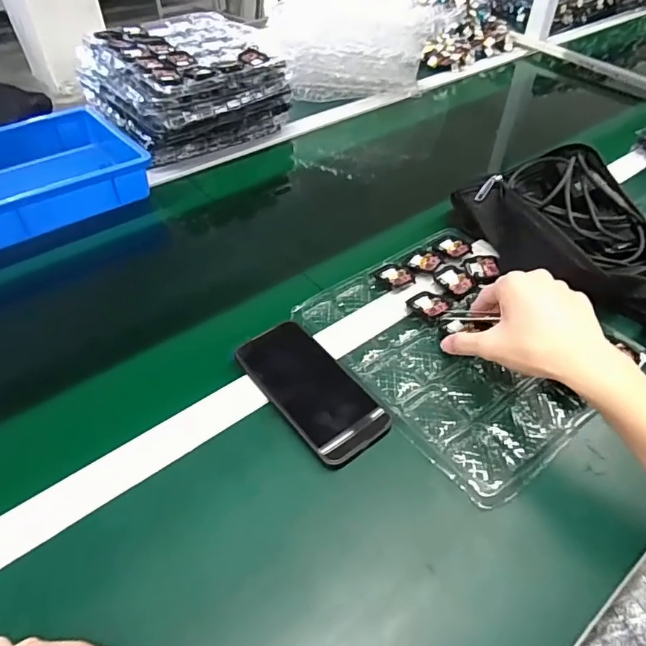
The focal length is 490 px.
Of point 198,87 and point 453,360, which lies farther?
point 198,87

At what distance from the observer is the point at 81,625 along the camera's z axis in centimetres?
33.5

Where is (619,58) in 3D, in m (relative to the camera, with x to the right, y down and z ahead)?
(0.952, -0.850, 1.600)

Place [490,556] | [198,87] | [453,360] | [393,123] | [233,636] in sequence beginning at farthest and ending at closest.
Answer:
1. [393,123]
2. [198,87]
3. [453,360]
4. [490,556]
5. [233,636]

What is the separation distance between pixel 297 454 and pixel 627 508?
0.286m

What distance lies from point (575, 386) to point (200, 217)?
0.676 m

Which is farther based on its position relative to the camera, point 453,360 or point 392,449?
point 453,360

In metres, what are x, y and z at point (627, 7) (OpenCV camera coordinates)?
(0.913, -0.944, 1.493)

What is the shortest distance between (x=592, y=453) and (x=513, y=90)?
117.2cm

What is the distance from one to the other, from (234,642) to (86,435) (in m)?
0.260

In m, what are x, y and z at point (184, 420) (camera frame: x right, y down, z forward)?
(-0.131, 0.093, 0.468)

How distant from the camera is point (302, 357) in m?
0.498

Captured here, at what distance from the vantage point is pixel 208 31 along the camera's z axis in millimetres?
890

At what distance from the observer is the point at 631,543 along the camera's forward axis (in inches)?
16.22

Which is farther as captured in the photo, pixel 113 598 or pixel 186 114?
pixel 186 114

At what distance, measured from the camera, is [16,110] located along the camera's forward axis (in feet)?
2.637

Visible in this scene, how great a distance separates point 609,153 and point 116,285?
119.6 centimetres

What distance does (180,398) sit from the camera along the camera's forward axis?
0.565m

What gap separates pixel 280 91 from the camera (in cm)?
83.7

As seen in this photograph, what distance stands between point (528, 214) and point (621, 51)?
144.6 cm

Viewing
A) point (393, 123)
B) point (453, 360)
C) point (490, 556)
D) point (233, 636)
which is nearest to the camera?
point (233, 636)

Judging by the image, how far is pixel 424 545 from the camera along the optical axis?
0.384 m

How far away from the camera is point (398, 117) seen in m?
1.071
